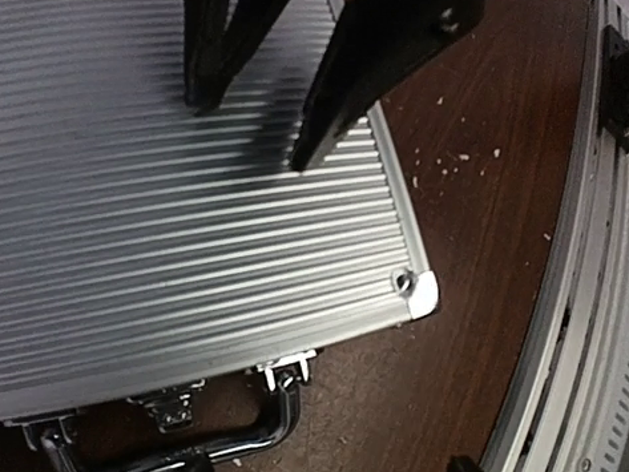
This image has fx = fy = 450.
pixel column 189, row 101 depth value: 5.5 in
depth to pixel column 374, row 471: 7.8 in
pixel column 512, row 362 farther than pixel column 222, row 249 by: 4.3 in
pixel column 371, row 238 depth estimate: 6.2 in
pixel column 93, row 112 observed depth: 5.2 in
